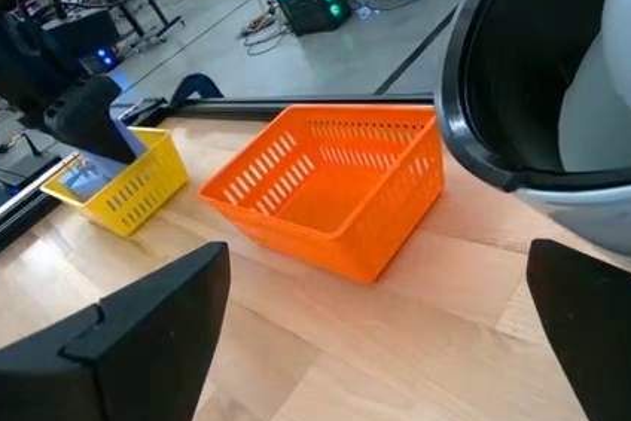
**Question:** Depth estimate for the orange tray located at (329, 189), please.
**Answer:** Along the camera's viewing axis, the orange tray located at (329, 189) is 374 mm out.

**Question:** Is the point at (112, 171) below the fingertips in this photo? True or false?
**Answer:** False.

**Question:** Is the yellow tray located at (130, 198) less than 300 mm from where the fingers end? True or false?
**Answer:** false

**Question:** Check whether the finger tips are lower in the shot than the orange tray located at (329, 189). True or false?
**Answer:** True.

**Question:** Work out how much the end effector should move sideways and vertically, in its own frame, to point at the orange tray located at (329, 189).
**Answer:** Aligning the claw with the orange tray located at (329, 189) in the gripper's own frame takes 18 mm left and 83 mm down.

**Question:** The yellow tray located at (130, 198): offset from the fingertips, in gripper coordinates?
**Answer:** The TCP reaches the yellow tray located at (130, 198) after a tool-frame translation of 208 mm left, 120 mm down and 322 mm forward.

